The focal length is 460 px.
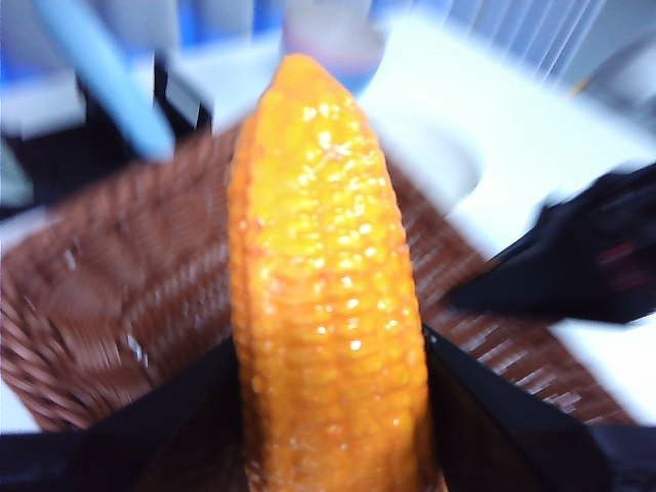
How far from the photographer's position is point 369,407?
0.09 metres

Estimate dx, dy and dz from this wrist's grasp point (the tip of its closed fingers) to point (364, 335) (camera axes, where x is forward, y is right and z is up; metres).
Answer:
(-0.045, 0.005, 0.010)

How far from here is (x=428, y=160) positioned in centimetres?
63.4

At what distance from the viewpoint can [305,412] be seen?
8.4 centimetres

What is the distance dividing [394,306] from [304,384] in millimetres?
23

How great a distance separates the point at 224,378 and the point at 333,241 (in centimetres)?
3.3

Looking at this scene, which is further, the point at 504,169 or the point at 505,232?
the point at 504,169

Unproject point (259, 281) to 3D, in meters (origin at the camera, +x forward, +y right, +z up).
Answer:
(0.089, -0.015, -0.007)

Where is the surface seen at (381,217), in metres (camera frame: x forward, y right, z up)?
(0.095, 0.009, 0.006)

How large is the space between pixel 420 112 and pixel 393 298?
677mm

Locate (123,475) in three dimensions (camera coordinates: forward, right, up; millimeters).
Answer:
(52, -24, -25)

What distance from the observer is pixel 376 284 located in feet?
0.30

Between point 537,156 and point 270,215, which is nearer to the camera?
point 270,215

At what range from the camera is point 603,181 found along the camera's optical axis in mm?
222

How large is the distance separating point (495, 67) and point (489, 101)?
0.15 metres

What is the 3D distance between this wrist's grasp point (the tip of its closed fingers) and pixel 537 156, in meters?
0.66

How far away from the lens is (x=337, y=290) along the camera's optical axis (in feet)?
0.29

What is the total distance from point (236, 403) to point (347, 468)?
26 mm

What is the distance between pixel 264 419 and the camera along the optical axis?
0.269 ft

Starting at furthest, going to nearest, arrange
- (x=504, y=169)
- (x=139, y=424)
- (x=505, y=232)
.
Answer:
(x=504, y=169), (x=505, y=232), (x=139, y=424)

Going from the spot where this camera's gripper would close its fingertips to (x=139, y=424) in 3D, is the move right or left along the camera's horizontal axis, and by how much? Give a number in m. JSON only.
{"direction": "left", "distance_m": 0.030}

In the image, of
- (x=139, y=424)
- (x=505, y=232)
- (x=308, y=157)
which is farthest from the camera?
(x=505, y=232)

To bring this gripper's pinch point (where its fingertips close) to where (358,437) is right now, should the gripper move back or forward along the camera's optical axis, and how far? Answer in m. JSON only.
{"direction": "back", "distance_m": 0.048}

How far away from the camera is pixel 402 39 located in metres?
0.89

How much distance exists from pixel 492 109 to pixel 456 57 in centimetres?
17.4

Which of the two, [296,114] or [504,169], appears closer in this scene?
[296,114]

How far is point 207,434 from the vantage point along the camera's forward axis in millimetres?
81
